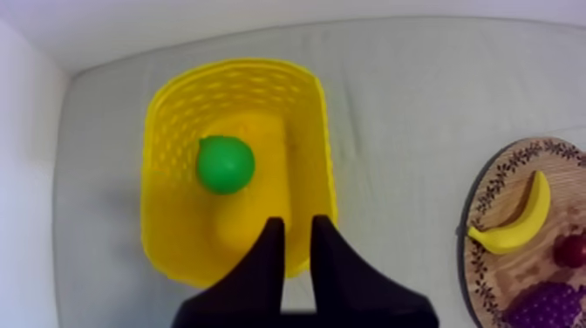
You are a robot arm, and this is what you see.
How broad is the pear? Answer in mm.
about 65mm

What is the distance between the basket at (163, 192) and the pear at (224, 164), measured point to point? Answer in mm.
about 74mm

